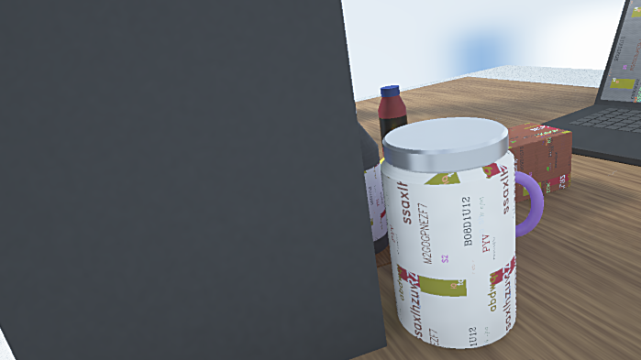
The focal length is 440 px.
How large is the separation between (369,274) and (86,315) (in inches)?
6.74

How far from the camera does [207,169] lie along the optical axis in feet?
0.81

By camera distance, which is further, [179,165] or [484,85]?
[484,85]

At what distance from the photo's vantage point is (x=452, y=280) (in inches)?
10.99

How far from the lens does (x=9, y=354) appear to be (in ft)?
5.37

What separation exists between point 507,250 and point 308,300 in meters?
0.13

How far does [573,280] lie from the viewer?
0.35m

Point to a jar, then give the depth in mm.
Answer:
[451,229], 266 mm

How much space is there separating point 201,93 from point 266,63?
0.04 metres

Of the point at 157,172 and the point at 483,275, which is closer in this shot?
the point at 157,172

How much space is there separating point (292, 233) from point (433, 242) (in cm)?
8.8

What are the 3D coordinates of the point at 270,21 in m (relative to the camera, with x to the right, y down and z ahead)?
(-0.027, -0.084, 0.232)

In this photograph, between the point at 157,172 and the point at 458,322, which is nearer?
the point at 157,172

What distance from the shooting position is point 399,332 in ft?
1.08

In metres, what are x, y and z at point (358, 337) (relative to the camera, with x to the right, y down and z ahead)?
(0.027, 0.111, 0.309)

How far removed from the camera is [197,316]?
0.884 ft

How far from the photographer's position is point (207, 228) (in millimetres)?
255

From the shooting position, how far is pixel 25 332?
0.798 feet
